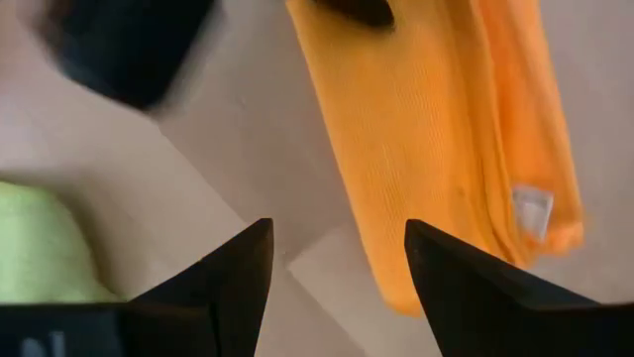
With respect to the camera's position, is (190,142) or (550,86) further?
(190,142)

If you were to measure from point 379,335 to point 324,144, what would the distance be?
116mm

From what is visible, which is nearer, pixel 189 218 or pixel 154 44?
pixel 154 44

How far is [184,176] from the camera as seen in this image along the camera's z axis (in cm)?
17.2

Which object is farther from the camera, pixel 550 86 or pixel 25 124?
pixel 25 124

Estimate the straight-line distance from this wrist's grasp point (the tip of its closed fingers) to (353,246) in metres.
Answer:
0.07

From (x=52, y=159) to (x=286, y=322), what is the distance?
0.16 m

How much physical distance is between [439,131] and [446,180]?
2.3 cm

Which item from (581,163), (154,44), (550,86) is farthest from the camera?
(581,163)

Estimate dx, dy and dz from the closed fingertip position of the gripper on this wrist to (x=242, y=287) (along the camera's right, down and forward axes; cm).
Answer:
(-2.7, 0.6, -3.6)

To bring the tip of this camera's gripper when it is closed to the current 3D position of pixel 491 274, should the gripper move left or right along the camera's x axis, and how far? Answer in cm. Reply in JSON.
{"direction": "right", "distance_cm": 2.7}

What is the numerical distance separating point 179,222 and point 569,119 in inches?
8.22

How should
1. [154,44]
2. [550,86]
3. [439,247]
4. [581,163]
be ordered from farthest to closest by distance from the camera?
[581,163]
[550,86]
[439,247]
[154,44]

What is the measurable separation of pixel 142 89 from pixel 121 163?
12.7 cm

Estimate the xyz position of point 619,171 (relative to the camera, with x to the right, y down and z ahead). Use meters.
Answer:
(0.155, -0.005, 0.163)

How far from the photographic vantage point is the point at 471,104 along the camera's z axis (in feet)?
0.48

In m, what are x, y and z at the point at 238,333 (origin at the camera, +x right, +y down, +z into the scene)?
(-0.017, 0.034, 0.072)

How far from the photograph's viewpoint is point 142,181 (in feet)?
0.57

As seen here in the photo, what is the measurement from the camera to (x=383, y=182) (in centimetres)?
14.8

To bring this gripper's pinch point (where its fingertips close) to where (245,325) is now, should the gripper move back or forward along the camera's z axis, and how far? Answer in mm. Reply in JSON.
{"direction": "back", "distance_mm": 32}

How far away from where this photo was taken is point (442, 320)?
8.4 cm

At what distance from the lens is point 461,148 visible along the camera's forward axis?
0.15 metres

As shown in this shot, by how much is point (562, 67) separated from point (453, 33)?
0.06 m

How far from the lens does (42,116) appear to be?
168 mm

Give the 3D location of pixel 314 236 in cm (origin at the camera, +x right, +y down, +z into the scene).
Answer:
(-0.1, 3.1, 17.7)

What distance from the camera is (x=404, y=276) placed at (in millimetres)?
153

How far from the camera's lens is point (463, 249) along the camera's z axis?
0.267 ft
